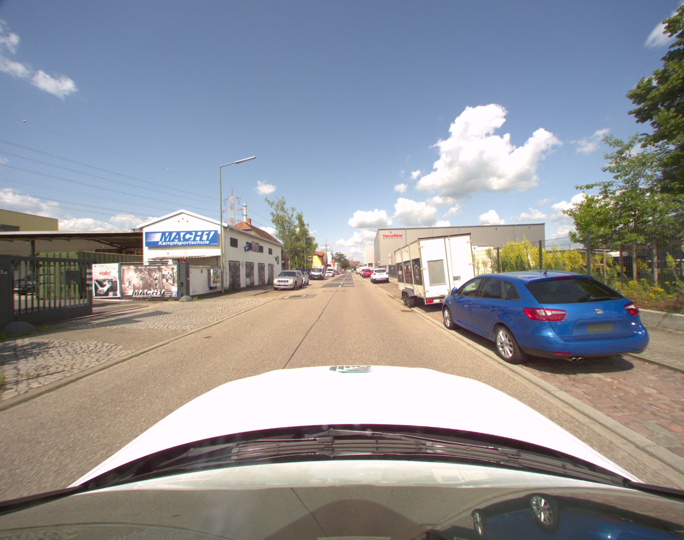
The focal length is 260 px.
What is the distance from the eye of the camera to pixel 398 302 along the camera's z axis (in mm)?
12518

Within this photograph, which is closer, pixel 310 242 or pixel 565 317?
pixel 565 317

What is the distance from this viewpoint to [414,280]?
34.2 ft

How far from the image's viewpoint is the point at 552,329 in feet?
11.5

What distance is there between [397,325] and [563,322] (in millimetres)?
4117

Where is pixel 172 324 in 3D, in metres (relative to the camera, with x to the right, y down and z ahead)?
(-5.50, 1.74, 8.08)

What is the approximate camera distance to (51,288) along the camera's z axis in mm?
7643

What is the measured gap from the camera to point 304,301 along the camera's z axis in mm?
13596

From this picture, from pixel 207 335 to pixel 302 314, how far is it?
3.21 m

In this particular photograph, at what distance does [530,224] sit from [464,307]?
2510 inches

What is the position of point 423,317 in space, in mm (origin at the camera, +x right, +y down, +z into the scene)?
(2546, 1618, 8540)

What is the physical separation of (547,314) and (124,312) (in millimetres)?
13086

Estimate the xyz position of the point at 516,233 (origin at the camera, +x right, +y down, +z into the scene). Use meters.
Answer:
(37.31, -7.58, 56.39)

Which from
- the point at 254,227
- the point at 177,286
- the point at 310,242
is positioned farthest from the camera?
the point at 310,242

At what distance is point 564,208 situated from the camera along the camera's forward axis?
392 inches

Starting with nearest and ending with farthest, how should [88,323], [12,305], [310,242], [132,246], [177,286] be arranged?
[12,305] → [88,323] → [177,286] → [132,246] → [310,242]

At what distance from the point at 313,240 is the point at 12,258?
4451cm

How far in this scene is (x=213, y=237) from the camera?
17.2 m

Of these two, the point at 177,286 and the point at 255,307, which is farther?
the point at 177,286

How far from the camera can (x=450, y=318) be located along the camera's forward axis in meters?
6.49

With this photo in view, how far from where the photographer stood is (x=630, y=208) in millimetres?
8595

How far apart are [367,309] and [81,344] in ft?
27.0

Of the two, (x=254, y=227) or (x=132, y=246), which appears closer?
(x=132, y=246)
